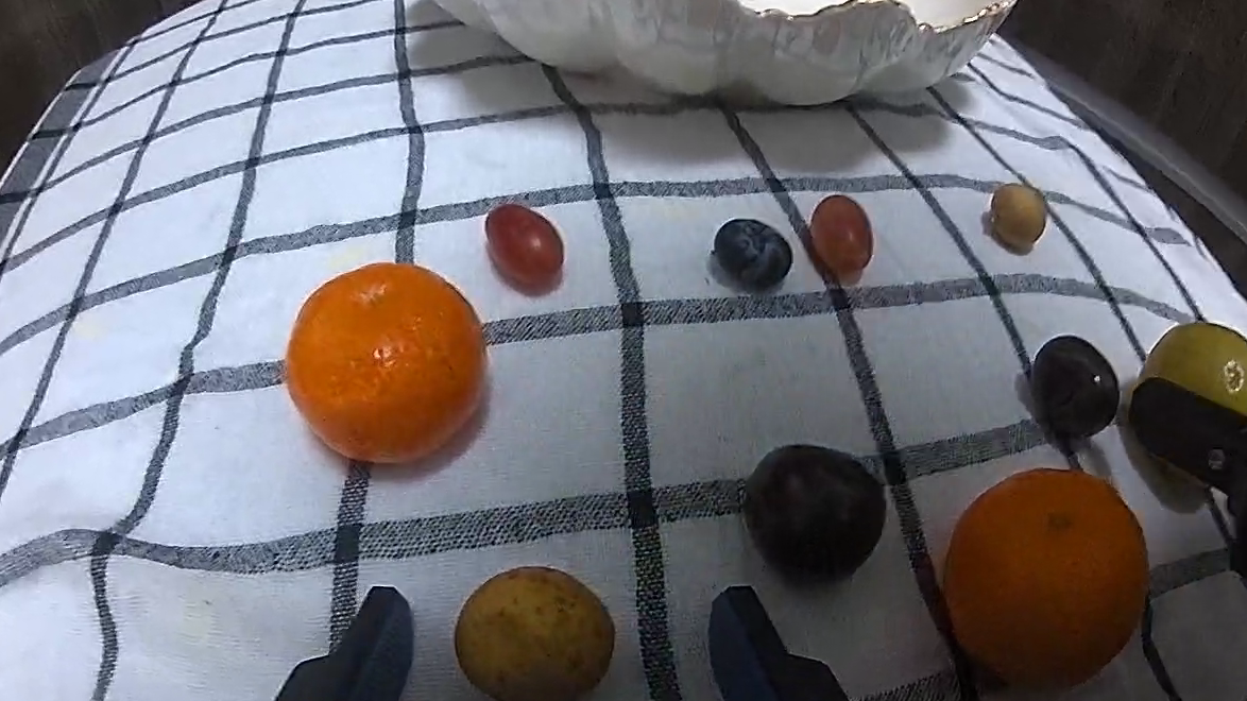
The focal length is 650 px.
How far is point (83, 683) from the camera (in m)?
0.112
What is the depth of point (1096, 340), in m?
0.160
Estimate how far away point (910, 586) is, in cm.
12.4
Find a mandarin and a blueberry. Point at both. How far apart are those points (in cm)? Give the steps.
Mandarin: pixel (387, 346), depth: about 12.3 cm
Blueberry: pixel (753, 250), depth: about 16.3 cm
Offset across the image: about 9.1 cm
Depth offset = 16.3 - 12.3 = 4.0 cm
Straight-line distance = sqrt(offset across the image^2 + depth offset^2) = sqrt(9.1^2 + 4.0^2) = 9.9 cm
